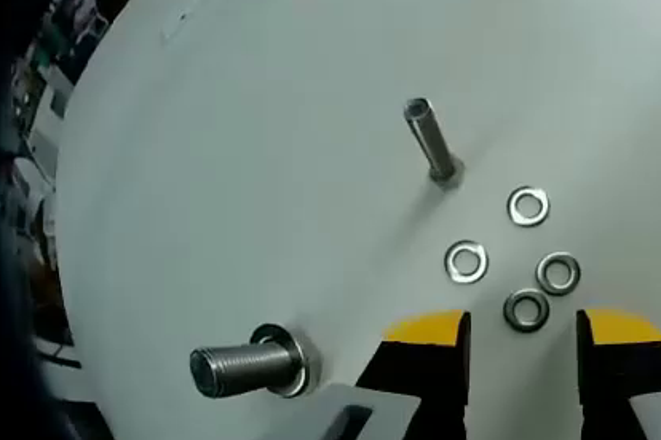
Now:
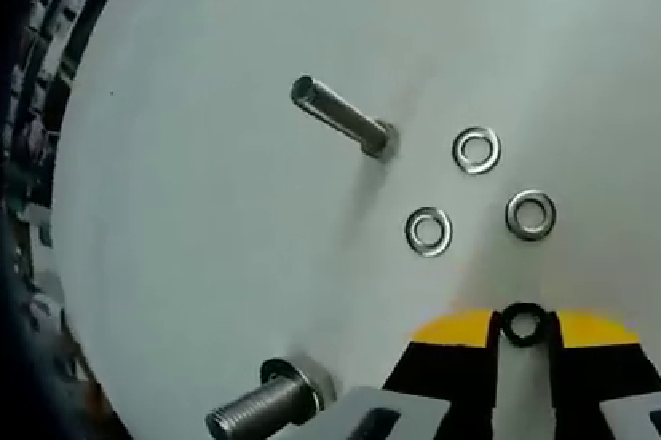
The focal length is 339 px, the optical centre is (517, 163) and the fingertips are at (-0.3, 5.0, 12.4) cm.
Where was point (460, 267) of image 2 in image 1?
[485, 298]
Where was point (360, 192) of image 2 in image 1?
[415, 209]
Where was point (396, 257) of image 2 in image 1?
[429, 276]
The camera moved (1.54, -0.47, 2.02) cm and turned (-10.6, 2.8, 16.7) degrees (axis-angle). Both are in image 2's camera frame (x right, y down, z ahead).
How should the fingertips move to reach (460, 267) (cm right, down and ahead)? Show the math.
In image 1: (485, 298)
Lens distortion: too large to triangulate
Depth by eye ≈ 12.9 cm
Right of the camera ≈ -2.3 cm
Down from the camera ≈ 4.1 cm
From the fingertips = (right, down, depth) - fingertips = (-2.3, 4.1, 12.9) - (-0.3, 5.0, 12.4) = (-2.0, -0.9, 0.5) cm
Would closing now pinch that exact spot? maybe
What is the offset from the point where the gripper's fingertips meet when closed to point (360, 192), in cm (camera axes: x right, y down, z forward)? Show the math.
In image 1: (415, 209)
Lens distortion: too large to triangulate
Depth by eye ≈ 13.5 cm
Right of the camera ≈ -6.8 cm
Down from the camera ≈ 1.2 cm
From the fingertips = (right, down, depth) - fingertips = (-6.8, 1.2, 13.5) - (-0.3, 5.0, 12.4) = (-6.5, -3.8, 1.1) cm
Would closing now pinch that exact spot? no
